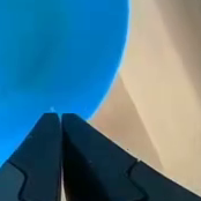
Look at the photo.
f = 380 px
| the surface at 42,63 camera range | 165 mm |
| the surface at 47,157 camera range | 77 mm |
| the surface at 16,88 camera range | 167 mm |
